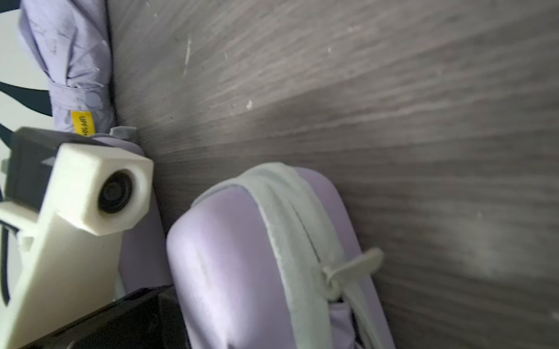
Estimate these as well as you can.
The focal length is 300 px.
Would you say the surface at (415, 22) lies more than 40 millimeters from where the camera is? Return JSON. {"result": true}
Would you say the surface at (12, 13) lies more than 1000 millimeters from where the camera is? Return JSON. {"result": false}
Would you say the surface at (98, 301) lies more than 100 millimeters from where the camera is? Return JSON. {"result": true}
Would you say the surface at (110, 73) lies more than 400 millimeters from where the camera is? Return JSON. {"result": false}
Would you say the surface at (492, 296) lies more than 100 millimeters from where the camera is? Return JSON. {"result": false}
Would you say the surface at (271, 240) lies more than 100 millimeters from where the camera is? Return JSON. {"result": false}
